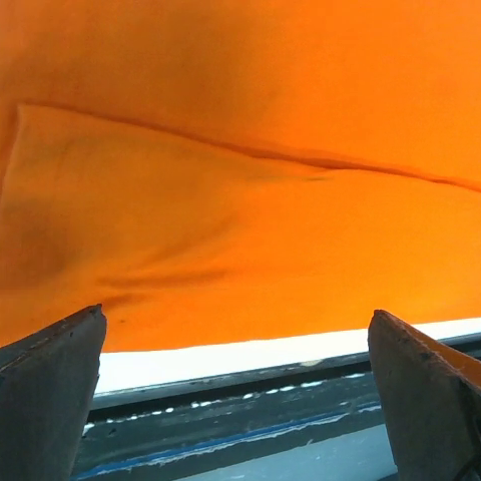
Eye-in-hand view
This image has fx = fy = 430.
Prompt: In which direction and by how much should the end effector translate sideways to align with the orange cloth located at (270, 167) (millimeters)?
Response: right: 12

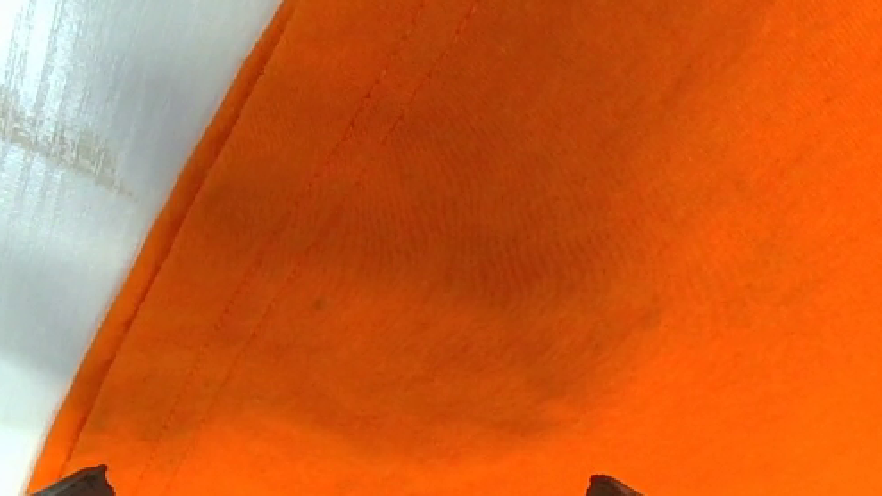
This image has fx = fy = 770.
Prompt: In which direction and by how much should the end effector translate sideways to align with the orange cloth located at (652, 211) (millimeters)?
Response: right: 54

